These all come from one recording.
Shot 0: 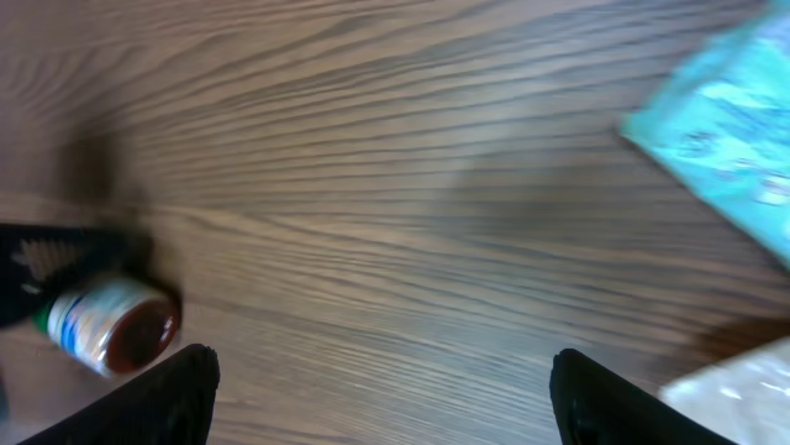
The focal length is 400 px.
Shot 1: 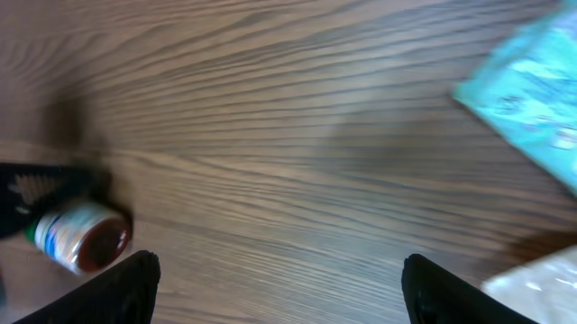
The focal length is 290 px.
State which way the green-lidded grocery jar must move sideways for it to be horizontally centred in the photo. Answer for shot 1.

right

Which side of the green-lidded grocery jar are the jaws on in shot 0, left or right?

right

